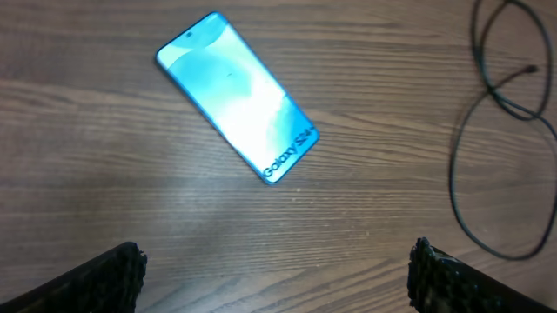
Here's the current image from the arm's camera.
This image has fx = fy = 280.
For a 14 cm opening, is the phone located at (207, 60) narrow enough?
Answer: yes
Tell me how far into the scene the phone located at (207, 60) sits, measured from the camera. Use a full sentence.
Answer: The phone located at (207, 60) sits 10.0 in from the camera.
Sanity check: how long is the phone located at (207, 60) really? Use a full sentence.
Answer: The true length of the phone located at (207, 60), not its pixel size, is 6.1 in.
